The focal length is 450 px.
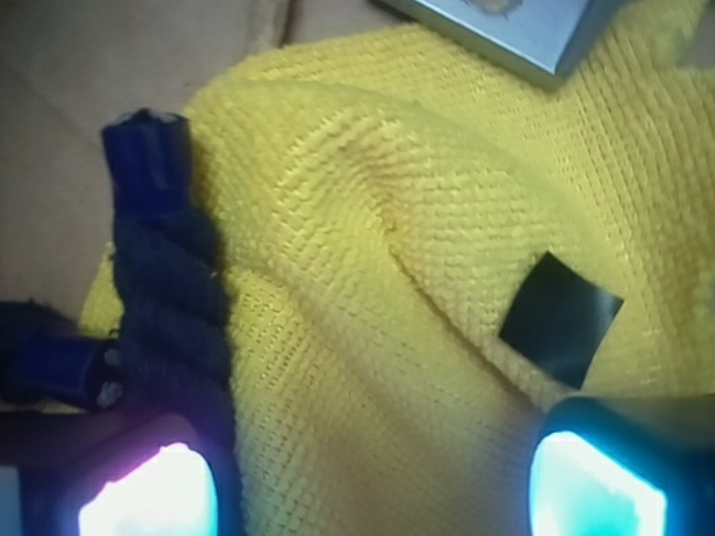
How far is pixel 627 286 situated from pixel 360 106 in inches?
2.10

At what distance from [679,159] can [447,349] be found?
0.050 m

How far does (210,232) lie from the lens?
0.249ft

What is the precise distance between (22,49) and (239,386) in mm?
84

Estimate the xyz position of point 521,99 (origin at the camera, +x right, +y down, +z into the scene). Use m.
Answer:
(0.031, -0.031, 0.083)

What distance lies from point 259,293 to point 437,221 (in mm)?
33

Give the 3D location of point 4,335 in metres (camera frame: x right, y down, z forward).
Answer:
(-0.067, 0.013, 0.079)

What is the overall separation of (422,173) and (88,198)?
0.210 feet

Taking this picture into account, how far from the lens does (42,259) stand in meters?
0.084

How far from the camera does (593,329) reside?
0.069m

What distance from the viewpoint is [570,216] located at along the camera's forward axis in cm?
7.5

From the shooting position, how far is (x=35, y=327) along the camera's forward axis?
80 mm

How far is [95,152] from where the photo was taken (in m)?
0.086

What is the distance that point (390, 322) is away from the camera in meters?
0.077

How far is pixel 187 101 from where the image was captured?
0.085 m

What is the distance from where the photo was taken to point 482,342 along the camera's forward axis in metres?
0.074

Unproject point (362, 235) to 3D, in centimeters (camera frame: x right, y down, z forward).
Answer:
(0.1, -0.6, 7.8)

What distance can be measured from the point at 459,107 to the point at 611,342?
1.92 inches
